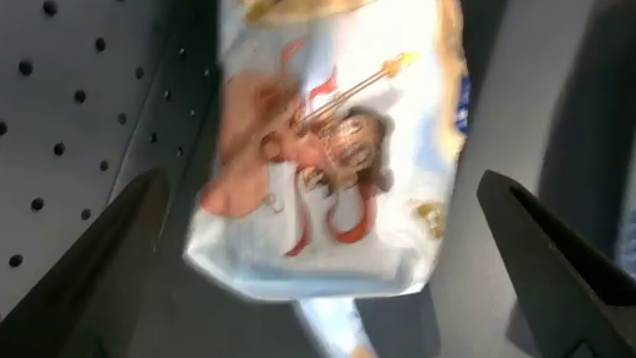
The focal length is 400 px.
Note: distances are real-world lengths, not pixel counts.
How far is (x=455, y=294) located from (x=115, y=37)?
19.7 cm

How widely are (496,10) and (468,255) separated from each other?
12.4cm

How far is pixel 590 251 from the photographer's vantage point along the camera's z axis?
0.088m

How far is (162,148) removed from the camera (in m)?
0.225

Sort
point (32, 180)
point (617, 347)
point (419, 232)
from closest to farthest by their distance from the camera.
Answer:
point (617, 347), point (419, 232), point (32, 180)

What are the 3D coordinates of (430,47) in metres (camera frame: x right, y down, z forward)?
(0.031, -0.037, 0.118)

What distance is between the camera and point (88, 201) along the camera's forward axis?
19.3 centimetres

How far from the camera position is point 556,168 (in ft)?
0.609

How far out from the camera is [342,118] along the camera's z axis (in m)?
0.107

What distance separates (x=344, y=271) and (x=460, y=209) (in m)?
0.110

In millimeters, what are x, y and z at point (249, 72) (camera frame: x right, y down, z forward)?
(-21, -31, 121)

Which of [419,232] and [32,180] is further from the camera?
[32,180]

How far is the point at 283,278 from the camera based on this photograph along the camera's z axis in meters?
0.101

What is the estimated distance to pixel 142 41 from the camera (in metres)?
0.202

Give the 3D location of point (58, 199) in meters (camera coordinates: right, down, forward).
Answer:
(-0.120, 0.009, 0.179)

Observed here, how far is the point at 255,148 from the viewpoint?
10.9 centimetres

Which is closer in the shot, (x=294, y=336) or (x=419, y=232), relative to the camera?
(x=419, y=232)

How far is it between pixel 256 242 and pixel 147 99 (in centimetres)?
14.2

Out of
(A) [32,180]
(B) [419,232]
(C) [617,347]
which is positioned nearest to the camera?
(C) [617,347]

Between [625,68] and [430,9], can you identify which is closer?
[430,9]

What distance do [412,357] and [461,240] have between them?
0.057 m

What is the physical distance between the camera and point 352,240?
100 millimetres

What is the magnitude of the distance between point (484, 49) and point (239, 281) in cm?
17.1
